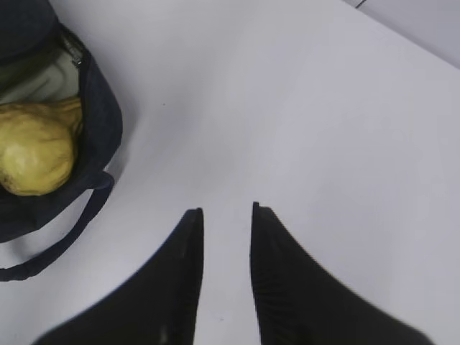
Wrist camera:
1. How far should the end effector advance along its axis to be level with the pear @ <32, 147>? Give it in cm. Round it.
approximately 13 centimeters
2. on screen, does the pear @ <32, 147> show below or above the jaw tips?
above
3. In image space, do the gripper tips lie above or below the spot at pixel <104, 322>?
above
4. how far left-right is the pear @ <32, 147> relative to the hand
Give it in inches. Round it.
left 5 inches
